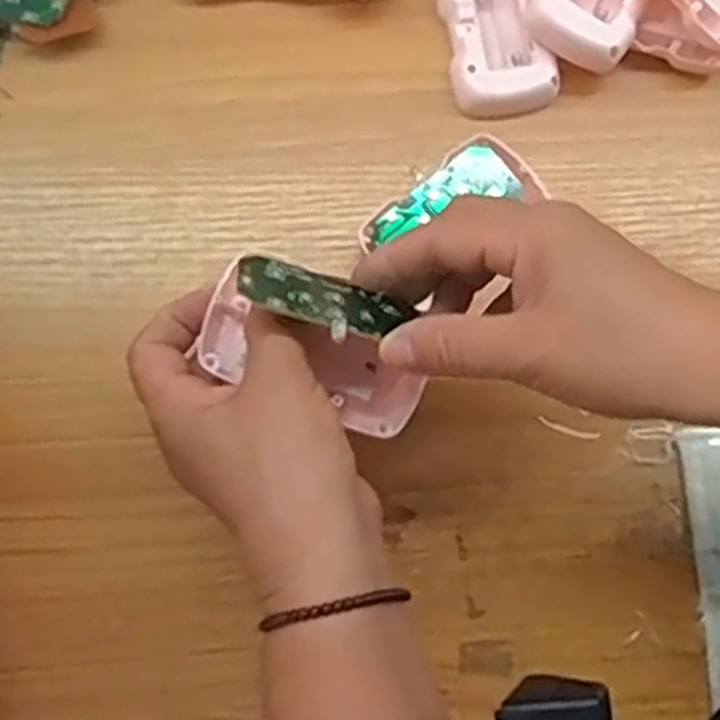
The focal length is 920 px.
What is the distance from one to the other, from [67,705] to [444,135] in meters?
0.327

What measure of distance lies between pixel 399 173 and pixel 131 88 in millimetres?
149

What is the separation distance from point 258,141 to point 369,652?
27.2 cm

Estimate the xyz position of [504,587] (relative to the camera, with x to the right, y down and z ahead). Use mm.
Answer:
(68, 105, 443)

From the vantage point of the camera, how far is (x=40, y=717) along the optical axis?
1.432 ft

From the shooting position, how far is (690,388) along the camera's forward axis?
289 millimetres

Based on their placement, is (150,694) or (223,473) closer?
(223,473)

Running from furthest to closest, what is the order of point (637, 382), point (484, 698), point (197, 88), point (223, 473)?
point (197, 88)
point (484, 698)
point (223, 473)
point (637, 382)

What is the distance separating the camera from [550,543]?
0.446 metres

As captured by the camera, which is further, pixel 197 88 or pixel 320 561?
pixel 197 88

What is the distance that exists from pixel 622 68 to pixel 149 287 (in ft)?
0.909

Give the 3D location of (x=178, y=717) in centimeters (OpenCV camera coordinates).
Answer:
(-8.2, 16.0, 44.1)

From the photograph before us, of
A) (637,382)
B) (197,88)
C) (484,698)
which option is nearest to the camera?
(637,382)

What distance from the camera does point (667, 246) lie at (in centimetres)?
47.3

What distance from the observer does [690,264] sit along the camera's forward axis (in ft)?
1.547

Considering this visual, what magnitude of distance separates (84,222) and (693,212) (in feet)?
1.036

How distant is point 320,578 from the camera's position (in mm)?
309

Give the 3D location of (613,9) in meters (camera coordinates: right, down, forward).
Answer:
(0.131, -0.181, 0.457)

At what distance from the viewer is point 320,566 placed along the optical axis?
1.019 feet

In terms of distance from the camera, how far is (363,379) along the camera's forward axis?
371 mm

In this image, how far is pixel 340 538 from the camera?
12.43 inches

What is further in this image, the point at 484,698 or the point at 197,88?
the point at 197,88

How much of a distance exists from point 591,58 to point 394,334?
217 millimetres
